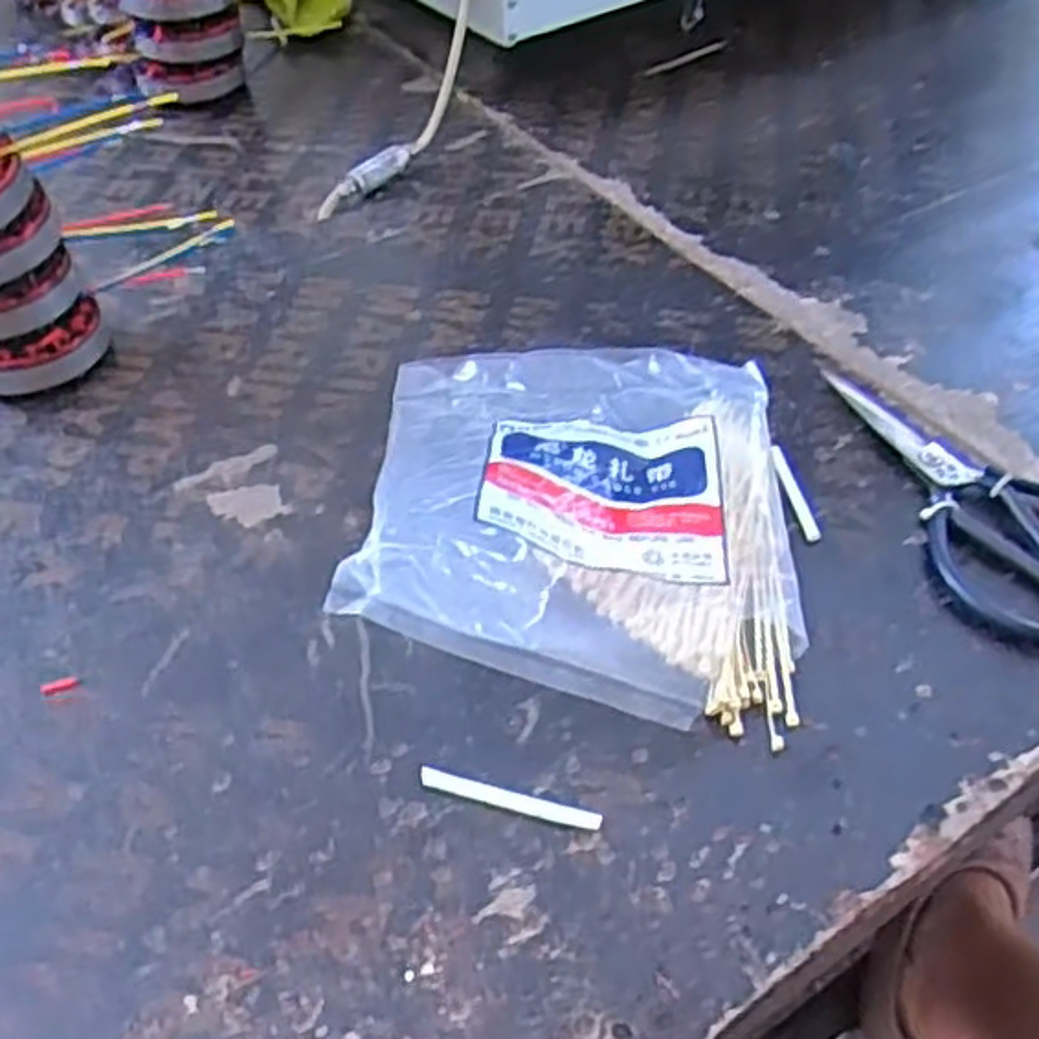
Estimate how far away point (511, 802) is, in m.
0.410
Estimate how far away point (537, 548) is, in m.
0.469
